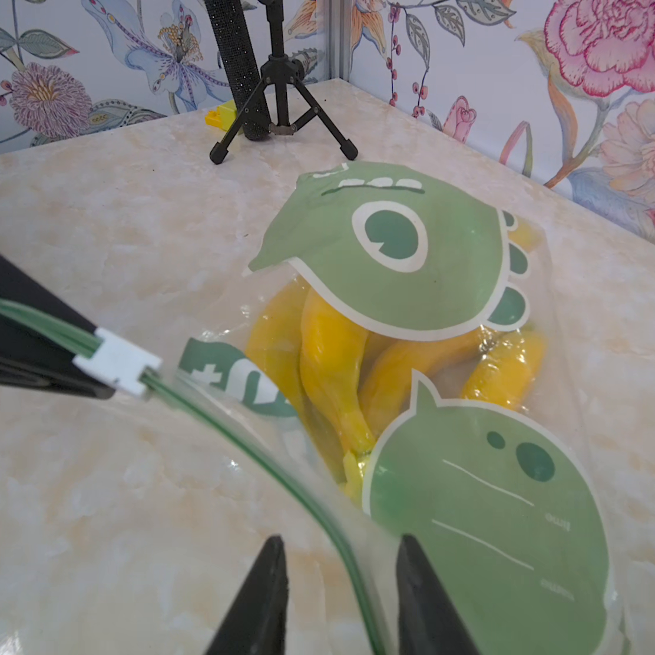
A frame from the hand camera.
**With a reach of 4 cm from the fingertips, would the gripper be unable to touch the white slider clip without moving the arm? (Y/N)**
Y

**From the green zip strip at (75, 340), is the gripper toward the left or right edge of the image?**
right

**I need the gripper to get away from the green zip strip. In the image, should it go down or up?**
down

